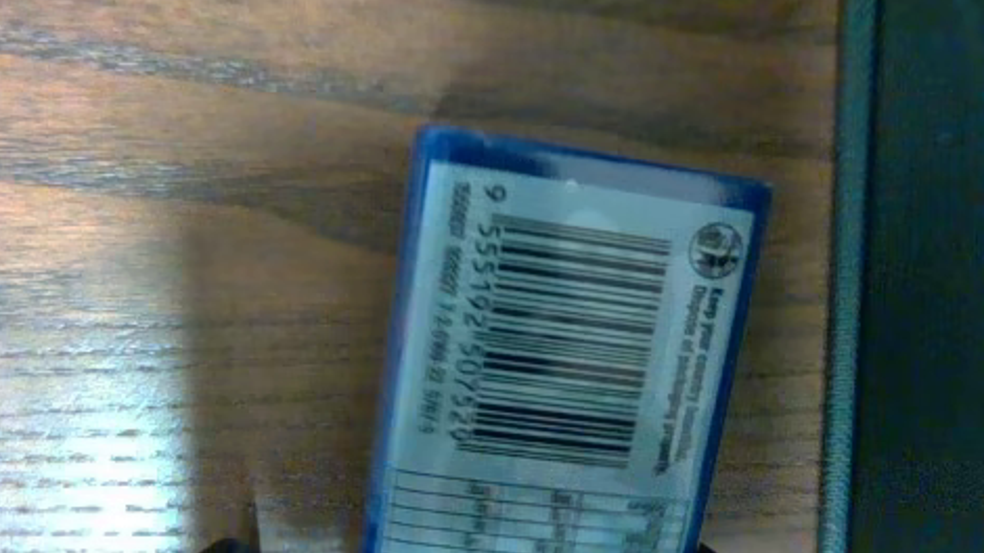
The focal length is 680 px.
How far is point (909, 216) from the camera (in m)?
0.094
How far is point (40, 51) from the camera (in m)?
0.084
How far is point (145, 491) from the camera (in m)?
0.095
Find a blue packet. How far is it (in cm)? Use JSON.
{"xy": [555, 419], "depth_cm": 7.2}
